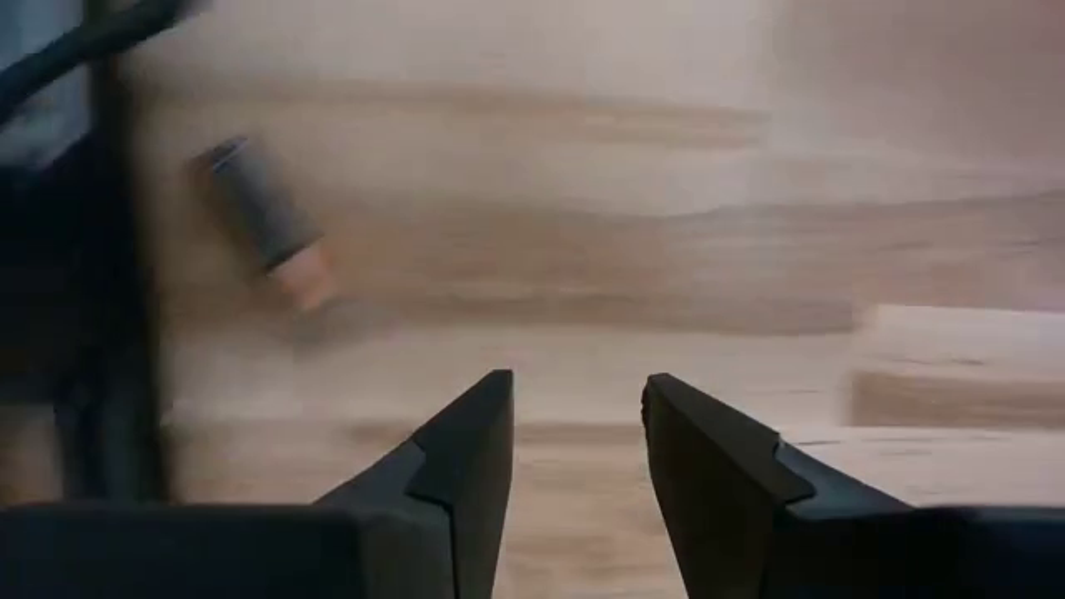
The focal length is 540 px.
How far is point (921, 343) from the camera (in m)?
0.19
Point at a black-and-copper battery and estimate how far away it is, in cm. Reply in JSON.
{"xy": [283, 233], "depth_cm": 15.1}
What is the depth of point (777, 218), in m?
0.17
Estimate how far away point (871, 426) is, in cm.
19.3
